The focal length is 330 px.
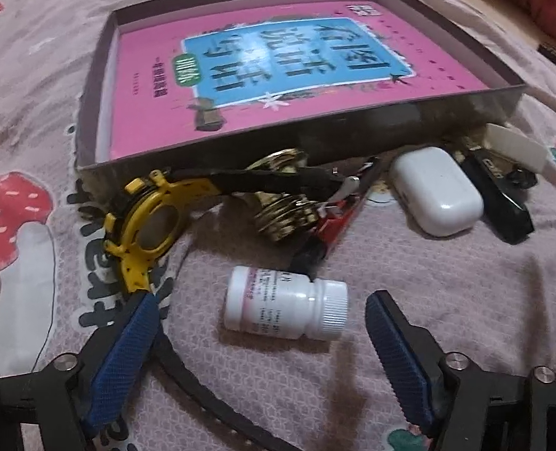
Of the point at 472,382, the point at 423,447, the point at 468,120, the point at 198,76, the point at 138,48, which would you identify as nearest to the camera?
the point at 472,382

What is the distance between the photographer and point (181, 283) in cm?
14.4

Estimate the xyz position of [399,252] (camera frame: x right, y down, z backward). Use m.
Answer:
(0.062, 0.014, -0.159)

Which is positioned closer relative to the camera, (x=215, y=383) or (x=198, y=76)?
(x=215, y=383)

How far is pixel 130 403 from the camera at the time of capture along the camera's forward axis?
0.115 m

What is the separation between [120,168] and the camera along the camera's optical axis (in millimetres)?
137

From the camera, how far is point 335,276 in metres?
0.151

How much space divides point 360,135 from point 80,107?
0.159 metres

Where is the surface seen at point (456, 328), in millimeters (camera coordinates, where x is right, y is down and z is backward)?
(86, 50, -136)

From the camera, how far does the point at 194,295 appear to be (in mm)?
142

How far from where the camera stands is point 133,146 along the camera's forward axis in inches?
6.98

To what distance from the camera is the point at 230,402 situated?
0.398 ft

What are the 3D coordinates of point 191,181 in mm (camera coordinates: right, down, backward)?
(-36, -18, -135)

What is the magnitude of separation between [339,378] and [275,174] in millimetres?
90

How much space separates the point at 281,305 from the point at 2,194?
182 millimetres

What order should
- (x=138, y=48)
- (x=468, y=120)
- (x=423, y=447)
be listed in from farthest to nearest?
(x=138, y=48) > (x=468, y=120) > (x=423, y=447)

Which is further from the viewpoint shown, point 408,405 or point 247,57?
point 247,57

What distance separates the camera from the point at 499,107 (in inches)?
7.58

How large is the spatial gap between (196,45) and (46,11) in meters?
0.318

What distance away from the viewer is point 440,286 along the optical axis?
0.147m

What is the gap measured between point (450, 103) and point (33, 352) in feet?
0.863

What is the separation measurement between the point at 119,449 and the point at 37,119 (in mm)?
236

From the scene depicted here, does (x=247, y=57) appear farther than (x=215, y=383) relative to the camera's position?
Yes
